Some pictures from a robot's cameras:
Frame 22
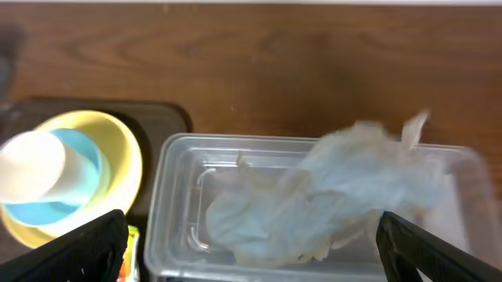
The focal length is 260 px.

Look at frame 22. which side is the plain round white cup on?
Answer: left
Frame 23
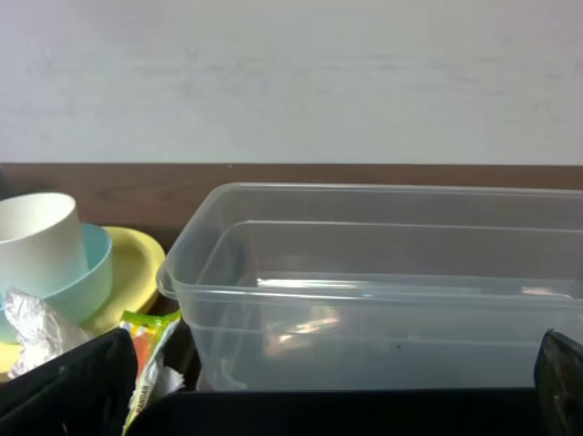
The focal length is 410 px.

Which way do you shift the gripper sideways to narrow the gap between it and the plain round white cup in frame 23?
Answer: left
